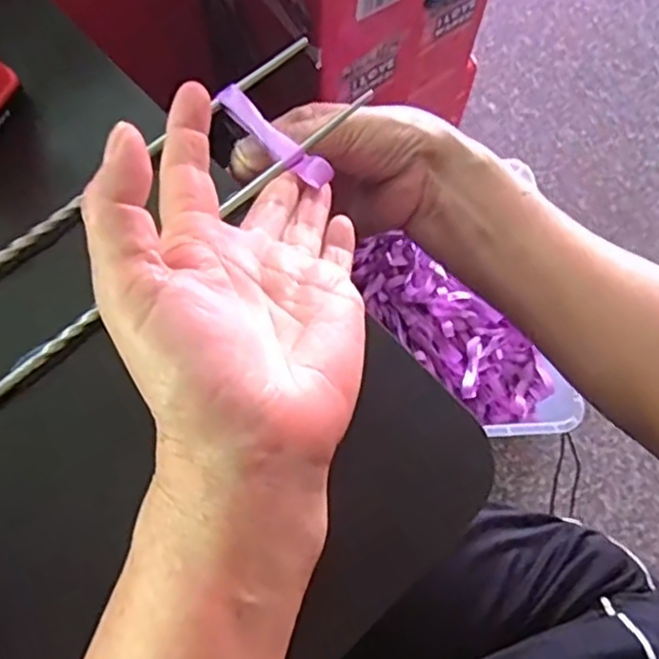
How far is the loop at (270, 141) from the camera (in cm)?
31.7
